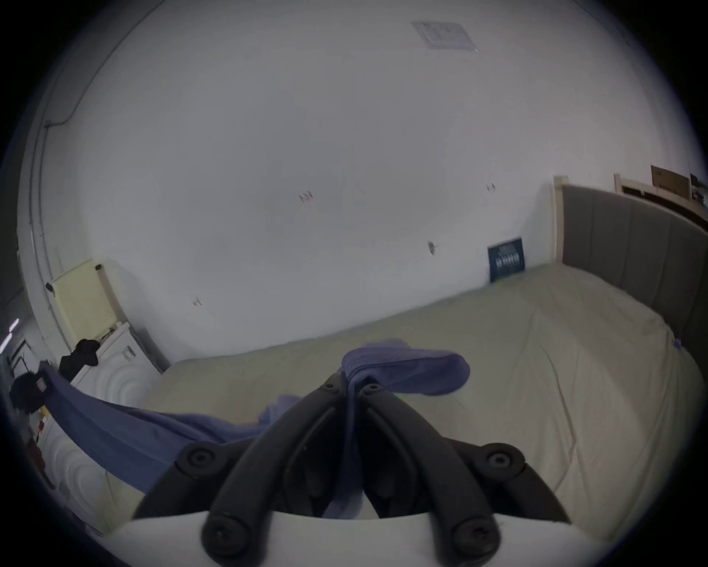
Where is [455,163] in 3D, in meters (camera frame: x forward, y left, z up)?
(0.546, -0.323, 0.384)

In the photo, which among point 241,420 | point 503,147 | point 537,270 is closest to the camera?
point 241,420

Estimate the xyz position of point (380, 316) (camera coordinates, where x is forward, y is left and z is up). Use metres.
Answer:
(0.758, -0.097, -0.118)

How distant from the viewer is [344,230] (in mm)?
643

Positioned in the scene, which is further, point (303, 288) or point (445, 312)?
point (303, 288)

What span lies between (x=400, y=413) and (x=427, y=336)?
525 mm

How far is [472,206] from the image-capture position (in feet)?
1.971

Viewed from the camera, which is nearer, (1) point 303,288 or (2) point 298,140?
(2) point 298,140

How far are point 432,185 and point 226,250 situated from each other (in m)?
0.736

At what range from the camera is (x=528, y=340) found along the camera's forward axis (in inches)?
15.02

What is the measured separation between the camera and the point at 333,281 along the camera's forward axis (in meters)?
0.708

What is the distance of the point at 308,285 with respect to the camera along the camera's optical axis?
715 mm

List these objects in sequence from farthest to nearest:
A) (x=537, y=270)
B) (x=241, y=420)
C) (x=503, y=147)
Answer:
(x=537, y=270) > (x=503, y=147) > (x=241, y=420)

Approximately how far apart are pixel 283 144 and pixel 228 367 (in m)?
0.836

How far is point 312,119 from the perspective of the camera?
501 millimetres

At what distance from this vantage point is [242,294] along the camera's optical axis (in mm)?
735

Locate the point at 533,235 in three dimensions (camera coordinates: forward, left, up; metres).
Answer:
(0.624, -0.719, 0.195)

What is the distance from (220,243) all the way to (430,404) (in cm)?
80.6

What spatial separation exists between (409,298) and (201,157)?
36.15 inches

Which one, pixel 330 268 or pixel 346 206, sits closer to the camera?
pixel 346 206

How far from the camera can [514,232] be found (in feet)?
2.054

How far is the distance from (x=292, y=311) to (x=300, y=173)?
481 mm

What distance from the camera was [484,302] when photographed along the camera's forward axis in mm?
575
